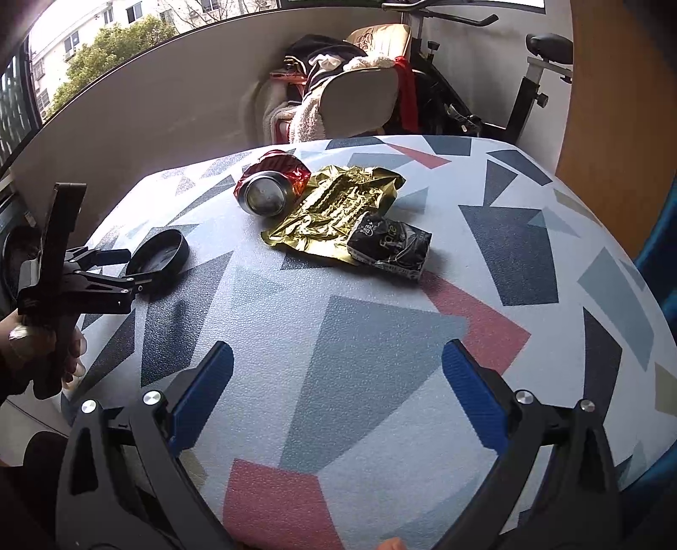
Depth to the lid near column 161, row 254, please.
1: 92.5 cm
2: 42.1 cm
3: 62.4 cm
4: 28.4 cm
4
Find the depth of the black packet near column 389, row 246.
1: 36.7 cm
2: 20.2 cm
2
Order the spot at pixel column 247, row 70 and the spot at pixel column 397, row 370 by distance to the camera: which is closest?
1: the spot at pixel column 247, row 70
2: the spot at pixel column 397, row 370
2
For my depth test, please say which of the spot at pixel column 304, row 62 and the spot at pixel column 264, row 137 is the farther object.
1: the spot at pixel column 304, row 62
2: the spot at pixel column 264, row 137
2
